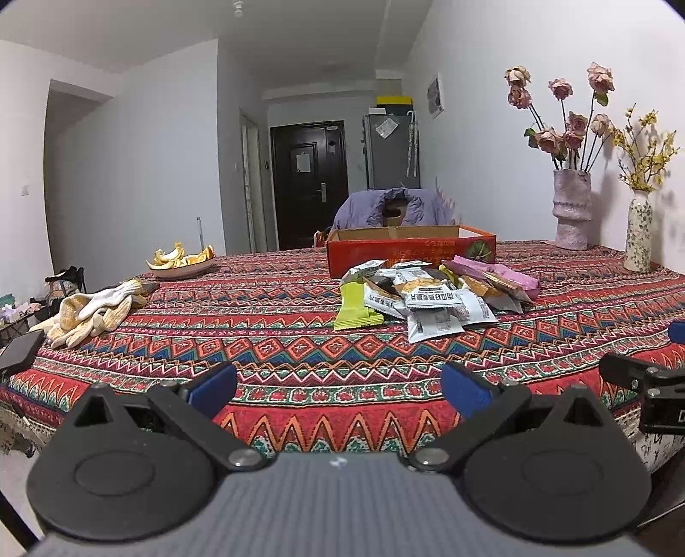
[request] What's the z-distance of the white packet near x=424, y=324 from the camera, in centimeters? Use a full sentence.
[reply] The white packet near x=424, y=324 appears at a camera distance of 33.8 centimeters.
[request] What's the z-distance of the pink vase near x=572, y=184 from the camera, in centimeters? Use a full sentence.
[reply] The pink vase near x=572, y=184 appears at a camera distance of 70.7 centimeters.
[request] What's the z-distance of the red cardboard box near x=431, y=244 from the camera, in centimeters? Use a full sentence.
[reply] The red cardboard box near x=431, y=244 appears at a camera distance of 57.0 centimeters.
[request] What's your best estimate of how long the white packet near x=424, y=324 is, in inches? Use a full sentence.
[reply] End to end, the white packet near x=424, y=324 spans about 2.3 inches.
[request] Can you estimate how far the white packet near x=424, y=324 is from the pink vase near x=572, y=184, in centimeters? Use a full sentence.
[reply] The direct distance between the pink vase near x=572, y=184 and the white packet near x=424, y=324 works out to 75.7 centimeters.
